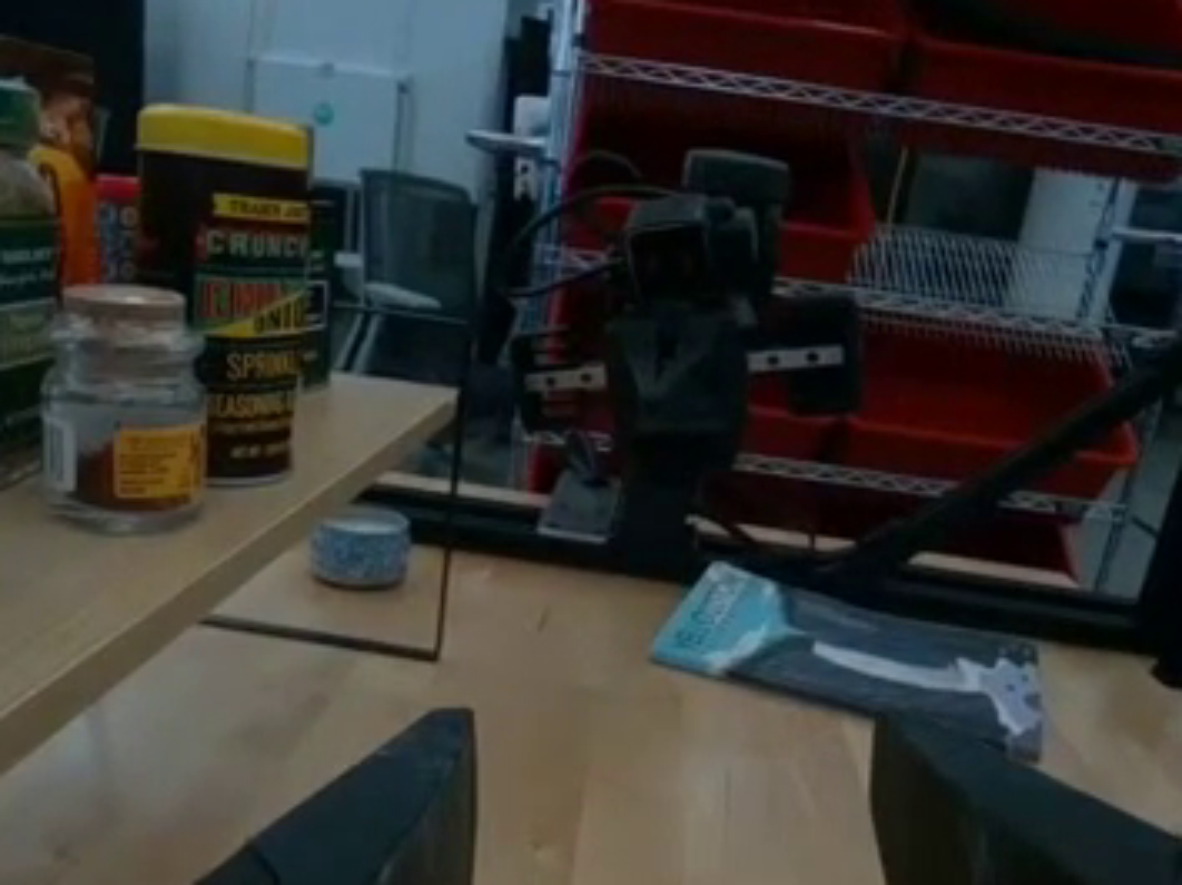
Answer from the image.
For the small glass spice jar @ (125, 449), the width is 3.8 cm.
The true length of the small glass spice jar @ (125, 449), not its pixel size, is 6.2 cm.
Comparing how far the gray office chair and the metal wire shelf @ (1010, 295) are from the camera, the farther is the gray office chair.
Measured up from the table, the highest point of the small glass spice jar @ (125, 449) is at 20.2 cm.
